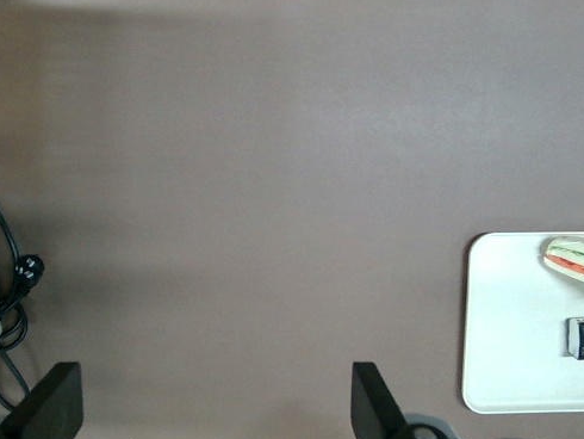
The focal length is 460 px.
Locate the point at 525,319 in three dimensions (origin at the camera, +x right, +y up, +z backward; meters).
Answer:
(0.310, -0.132, -0.638)

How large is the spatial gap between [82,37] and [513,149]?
552mm

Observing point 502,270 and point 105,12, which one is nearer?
point 105,12

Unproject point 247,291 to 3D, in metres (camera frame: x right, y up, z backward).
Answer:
(-0.058, -0.093, -0.598)

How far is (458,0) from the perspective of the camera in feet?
1.87

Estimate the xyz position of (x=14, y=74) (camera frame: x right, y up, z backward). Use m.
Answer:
(-0.330, 0.172, -0.523)

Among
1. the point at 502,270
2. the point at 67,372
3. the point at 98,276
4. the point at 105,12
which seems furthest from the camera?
the point at 502,270

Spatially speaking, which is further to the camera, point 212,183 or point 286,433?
point 286,433

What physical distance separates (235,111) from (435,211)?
0.938ft

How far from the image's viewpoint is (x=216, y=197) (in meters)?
0.58

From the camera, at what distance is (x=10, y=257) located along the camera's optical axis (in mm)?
558

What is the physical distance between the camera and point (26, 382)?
61.6 centimetres

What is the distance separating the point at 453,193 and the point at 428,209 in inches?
1.48

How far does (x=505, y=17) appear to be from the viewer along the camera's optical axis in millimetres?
578

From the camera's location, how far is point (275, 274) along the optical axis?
598mm

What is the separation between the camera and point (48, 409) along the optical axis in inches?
4.37

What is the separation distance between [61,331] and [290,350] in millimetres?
298

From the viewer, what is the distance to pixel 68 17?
20.62 inches

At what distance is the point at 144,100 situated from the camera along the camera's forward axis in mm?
548

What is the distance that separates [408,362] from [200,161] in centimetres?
38.2

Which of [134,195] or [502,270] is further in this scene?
[502,270]

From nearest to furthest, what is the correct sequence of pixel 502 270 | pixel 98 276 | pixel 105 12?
pixel 105 12, pixel 98 276, pixel 502 270

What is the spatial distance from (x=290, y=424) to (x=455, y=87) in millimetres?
490
